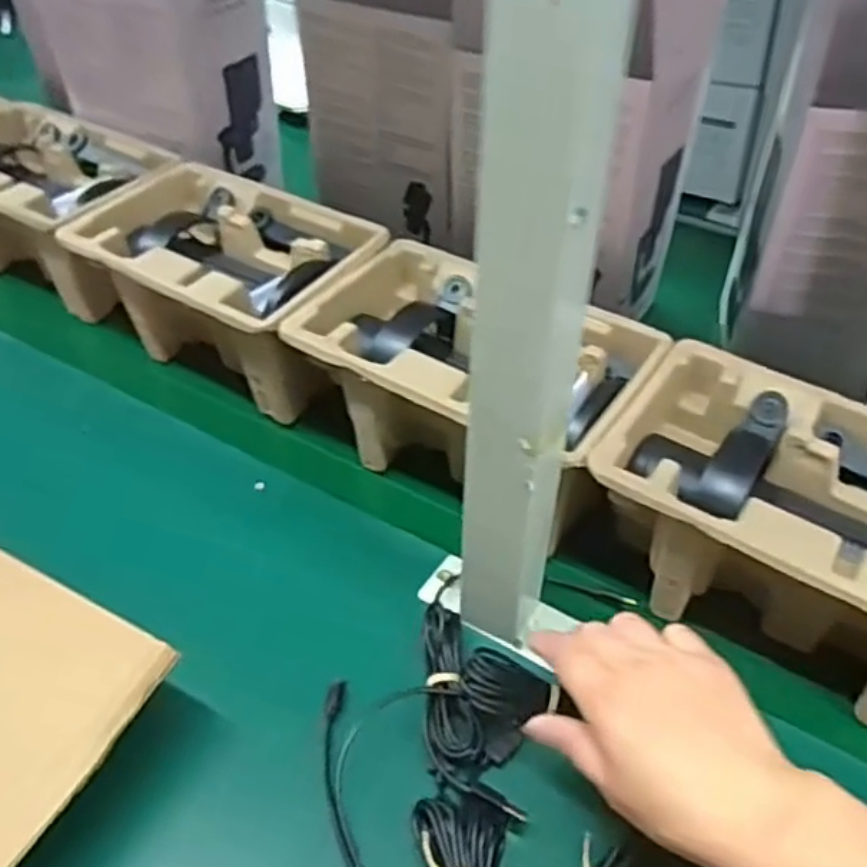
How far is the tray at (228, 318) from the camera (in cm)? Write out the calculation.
Opposite edges: (57, 231), (389, 238)
Real size: about 26.9 cm
Apparent size = sqrt((389 - 57)^2 + (238 - 231)^2) = 332 px
Focal length: about 840 px
Distance from the camera = focal length * real size / apparent size = 840 * 26.9 / 332 = 68.1 cm
